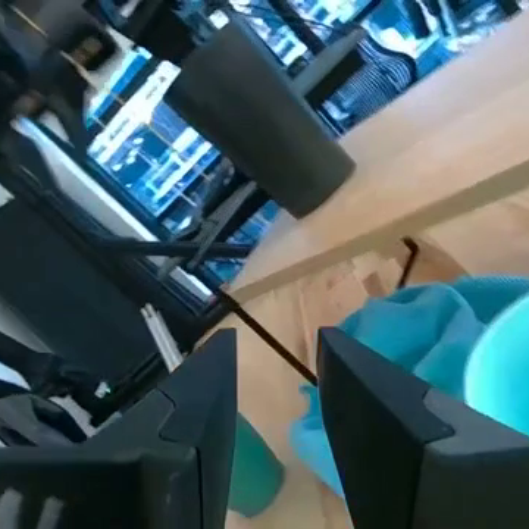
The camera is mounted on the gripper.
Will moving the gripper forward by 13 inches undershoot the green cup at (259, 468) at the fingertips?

no

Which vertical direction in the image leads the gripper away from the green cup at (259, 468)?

up

